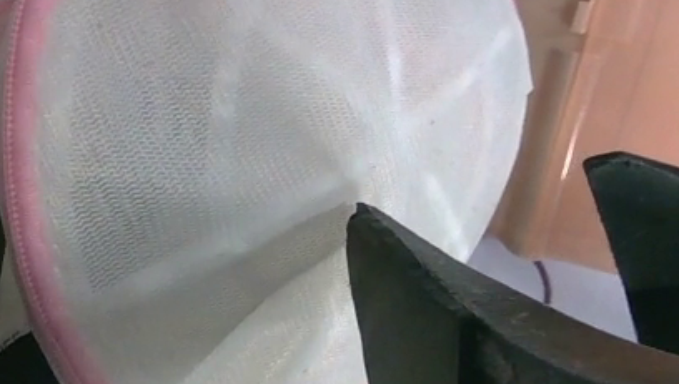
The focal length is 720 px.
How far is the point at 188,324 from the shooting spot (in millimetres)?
138

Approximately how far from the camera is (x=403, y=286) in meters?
0.110

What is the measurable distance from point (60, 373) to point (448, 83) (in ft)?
0.352

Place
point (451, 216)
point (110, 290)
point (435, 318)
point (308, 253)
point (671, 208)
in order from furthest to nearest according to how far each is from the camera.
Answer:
point (671, 208) > point (451, 216) > point (308, 253) > point (110, 290) > point (435, 318)

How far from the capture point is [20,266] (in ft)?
0.370

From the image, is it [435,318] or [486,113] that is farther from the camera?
[486,113]

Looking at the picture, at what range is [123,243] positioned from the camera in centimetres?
12.4

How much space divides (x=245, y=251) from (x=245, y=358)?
0.024m

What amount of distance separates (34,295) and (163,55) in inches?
1.86

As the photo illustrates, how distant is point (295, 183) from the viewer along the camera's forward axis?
5.71 inches

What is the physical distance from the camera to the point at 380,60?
157mm

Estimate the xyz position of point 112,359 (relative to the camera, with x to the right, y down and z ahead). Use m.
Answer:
(-0.041, 0.031, 0.127)

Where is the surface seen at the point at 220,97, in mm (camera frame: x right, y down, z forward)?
(-22, -18, 132)

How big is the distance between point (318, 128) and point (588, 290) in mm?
676

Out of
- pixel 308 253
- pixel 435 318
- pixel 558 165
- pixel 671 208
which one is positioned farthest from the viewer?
pixel 558 165

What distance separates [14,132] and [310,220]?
0.063 metres

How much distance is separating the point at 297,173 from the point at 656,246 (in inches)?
7.08

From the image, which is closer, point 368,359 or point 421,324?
point 421,324

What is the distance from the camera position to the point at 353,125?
15.2 centimetres

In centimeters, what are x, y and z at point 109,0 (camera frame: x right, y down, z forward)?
(-3.9, -3.3, 11.7)

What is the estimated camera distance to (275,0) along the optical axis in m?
0.137

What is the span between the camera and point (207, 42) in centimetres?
12.9

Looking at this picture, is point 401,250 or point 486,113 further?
point 486,113
